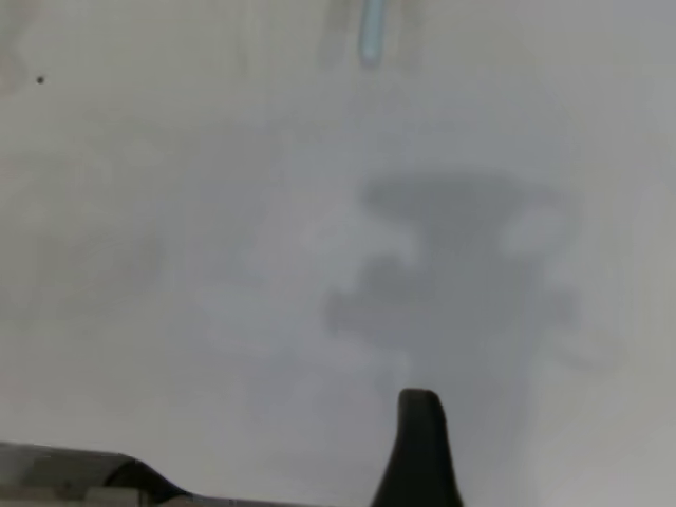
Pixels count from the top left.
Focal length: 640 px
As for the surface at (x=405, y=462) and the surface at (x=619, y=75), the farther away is the surface at (x=619, y=75).
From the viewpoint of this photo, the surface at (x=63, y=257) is 0.430 metres away.
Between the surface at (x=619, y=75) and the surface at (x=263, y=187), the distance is 0.246 metres.
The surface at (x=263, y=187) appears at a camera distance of 0.429 metres.
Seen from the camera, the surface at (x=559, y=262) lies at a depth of 0.431 metres.
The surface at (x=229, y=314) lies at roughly 0.432 metres from the camera.
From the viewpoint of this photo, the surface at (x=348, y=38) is 0.426 metres away.
